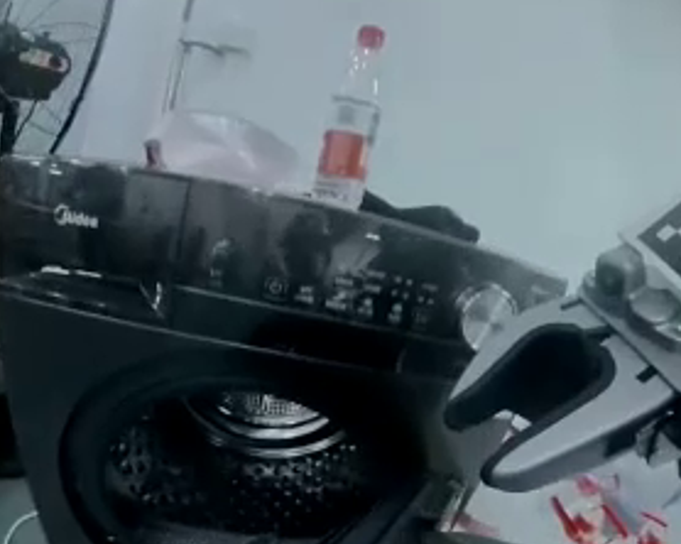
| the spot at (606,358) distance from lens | 6.4 in. |
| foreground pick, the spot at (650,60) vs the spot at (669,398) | The spot at (669,398). |
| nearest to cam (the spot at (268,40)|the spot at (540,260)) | The spot at (268,40). |
